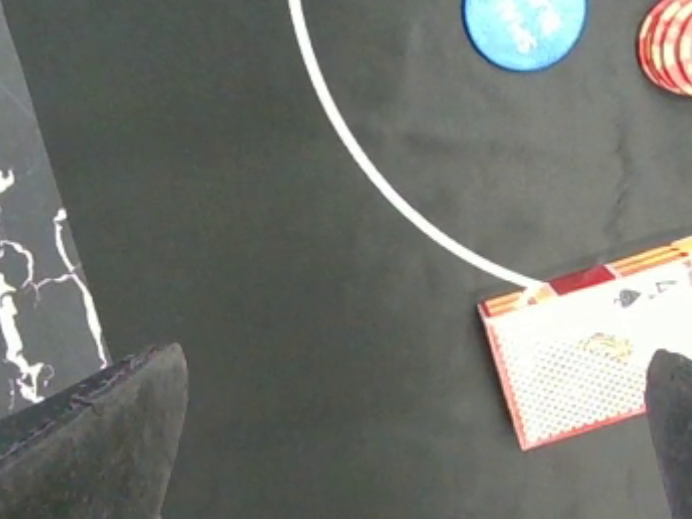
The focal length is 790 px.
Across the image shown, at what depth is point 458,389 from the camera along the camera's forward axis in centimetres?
35.4

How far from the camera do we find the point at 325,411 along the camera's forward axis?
0.357m

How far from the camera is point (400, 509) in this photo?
37.0 cm

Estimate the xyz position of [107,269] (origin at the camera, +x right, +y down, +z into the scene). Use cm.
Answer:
(-9.9, 0.4, 34.0)

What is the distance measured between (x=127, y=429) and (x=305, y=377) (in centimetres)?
22.9

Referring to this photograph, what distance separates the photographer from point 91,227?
1.100 ft

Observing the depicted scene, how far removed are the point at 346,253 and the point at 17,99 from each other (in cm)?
14.3

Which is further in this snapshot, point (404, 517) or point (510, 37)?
point (404, 517)

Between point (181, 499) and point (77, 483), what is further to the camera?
point (181, 499)

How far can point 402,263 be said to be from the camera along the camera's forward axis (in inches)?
13.30

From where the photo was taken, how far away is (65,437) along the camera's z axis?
10.5 centimetres

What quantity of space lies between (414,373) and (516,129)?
11.6 cm

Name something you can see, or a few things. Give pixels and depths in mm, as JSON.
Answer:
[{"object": "flat blue disc", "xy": [524, 3], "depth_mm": 304}, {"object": "playing cards", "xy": [640, 335], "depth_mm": 324}]

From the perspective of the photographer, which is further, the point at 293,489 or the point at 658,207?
the point at 293,489

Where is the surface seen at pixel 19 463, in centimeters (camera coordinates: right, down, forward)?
(-3.7, 2.4, 9.4)

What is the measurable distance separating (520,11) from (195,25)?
0.127 metres

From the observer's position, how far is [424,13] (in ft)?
1.019

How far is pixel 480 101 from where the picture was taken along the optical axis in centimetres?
31.9
